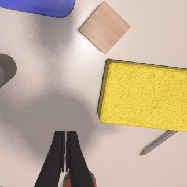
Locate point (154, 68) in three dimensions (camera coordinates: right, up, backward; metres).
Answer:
(0.062, 0.026, -0.204)

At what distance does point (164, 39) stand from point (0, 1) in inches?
7.00

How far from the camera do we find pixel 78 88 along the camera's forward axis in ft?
0.757

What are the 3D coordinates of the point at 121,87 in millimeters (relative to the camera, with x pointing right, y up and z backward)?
(29, 7, -206)

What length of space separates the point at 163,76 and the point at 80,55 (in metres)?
0.092

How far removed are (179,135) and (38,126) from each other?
0.185 m

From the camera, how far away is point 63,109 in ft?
0.778

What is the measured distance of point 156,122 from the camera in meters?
0.224

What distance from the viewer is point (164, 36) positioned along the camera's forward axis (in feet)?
0.730

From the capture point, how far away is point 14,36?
0.666 feet

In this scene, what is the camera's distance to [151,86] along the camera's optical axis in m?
0.209

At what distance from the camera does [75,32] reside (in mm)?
210

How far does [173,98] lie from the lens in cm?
21.7

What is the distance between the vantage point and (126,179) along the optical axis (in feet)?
0.922

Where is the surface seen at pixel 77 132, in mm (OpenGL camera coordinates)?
(-21, -51, -249)
